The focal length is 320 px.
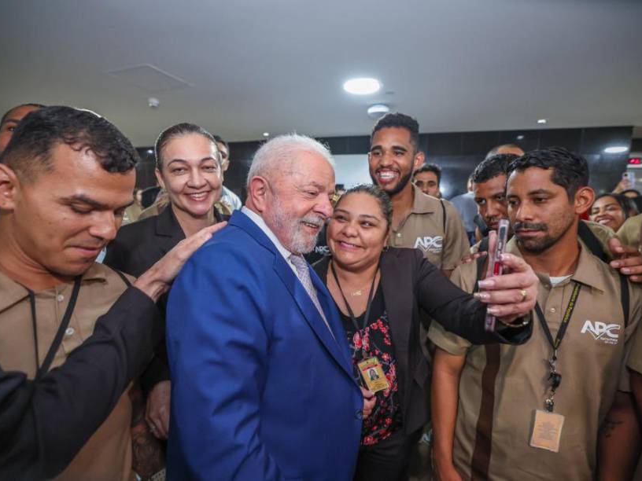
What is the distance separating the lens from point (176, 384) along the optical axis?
0.99 m

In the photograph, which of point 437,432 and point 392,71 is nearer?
point 437,432

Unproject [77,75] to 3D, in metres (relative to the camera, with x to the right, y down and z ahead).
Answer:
(-3.63, -2.45, 4.75)

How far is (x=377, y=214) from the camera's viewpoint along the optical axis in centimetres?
190

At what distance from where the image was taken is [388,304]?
1.74 m

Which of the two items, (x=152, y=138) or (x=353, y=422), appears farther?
(x=152, y=138)

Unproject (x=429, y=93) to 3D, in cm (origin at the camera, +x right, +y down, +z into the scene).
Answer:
(186, -253, 553)

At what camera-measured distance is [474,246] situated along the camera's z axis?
104 inches

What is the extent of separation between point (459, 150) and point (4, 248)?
9.27 m

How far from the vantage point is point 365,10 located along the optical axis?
3.13 m

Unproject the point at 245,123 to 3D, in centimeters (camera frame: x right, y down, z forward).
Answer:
(-185, -286, 779)

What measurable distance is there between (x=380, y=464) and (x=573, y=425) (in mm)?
955

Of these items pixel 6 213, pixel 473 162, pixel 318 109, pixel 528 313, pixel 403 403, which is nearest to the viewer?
pixel 6 213

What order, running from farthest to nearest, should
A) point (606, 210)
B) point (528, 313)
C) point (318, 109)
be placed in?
point (318, 109) → point (606, 210) → point (528, 313)

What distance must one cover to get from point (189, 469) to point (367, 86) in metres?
5.37

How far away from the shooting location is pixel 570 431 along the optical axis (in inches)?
58.9

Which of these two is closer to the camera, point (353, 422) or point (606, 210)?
point (353, 422)

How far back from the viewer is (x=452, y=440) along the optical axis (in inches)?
69.1

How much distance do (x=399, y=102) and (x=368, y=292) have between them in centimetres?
514

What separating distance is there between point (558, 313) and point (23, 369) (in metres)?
2.10

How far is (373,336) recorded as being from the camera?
68.0 inches

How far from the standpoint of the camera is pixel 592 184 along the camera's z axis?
8.23 metres

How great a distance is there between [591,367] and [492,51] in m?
3.95
